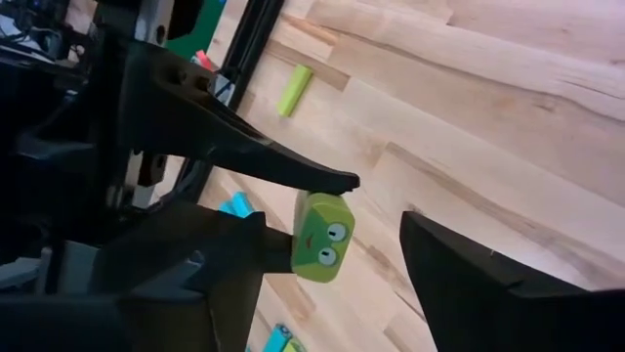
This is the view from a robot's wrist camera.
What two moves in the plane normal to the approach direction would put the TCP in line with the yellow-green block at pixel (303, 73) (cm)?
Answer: You'd go 2.2 cm left and 3.0 cm up.
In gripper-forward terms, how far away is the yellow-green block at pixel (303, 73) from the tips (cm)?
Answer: 38.2 cm.
